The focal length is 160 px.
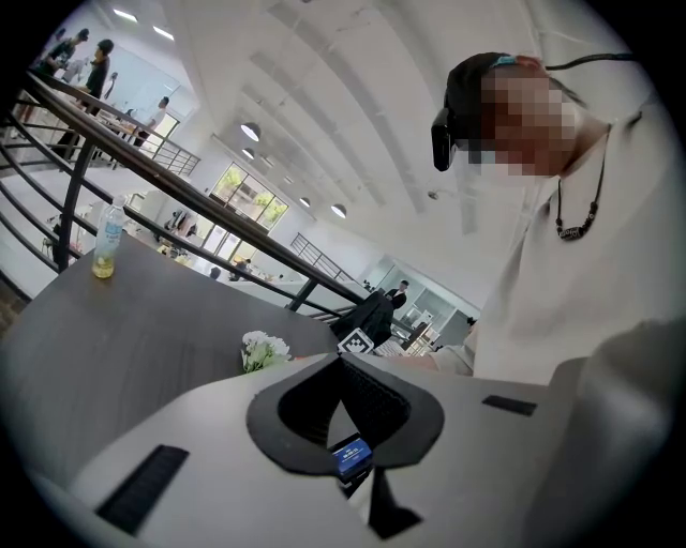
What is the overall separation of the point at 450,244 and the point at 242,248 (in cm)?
700.9

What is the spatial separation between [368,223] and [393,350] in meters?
4.377

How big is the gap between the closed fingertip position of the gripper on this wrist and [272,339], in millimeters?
437

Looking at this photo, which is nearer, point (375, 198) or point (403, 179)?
point (403, 179)

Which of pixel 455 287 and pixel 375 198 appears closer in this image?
pixel 455 287

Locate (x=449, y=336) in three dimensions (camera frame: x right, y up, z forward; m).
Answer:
(2.830, -1.662, 3.582)

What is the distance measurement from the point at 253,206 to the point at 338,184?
12.194 feet

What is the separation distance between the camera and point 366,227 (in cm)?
522.1

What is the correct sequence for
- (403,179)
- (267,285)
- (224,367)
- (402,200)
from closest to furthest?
(224,367)
(267,285)
(403,179)
(402,200)

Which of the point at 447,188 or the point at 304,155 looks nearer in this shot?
the point at 447,188

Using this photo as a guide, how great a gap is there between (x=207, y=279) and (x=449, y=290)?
12.475 ft

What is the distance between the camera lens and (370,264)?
482.4 cm

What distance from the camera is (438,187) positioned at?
2.810 m

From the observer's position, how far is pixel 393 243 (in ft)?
14.569

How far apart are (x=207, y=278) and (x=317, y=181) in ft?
20.070

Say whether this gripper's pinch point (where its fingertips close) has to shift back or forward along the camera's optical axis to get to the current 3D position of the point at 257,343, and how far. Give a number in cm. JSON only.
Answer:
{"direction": "forward", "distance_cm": 32.2}

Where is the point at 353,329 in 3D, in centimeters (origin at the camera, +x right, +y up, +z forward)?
(8.2, -36.4, 100.7)

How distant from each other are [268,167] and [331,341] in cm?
676.9

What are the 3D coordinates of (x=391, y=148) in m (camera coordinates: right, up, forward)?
(1.043, 2.538, 2.736)

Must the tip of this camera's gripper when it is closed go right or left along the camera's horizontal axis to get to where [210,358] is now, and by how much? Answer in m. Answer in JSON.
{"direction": "left", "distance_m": 0.342}

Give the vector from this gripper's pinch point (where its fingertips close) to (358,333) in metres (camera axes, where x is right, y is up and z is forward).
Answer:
(0.038, -0.101, 0.286)

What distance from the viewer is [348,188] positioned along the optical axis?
5.091 metres

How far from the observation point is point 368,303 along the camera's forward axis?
1134mm

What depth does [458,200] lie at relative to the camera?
2.598 meters

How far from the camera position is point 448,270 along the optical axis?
323.2 cm

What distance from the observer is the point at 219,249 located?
5.789 meters

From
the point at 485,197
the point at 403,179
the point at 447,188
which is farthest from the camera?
the point at 403,179
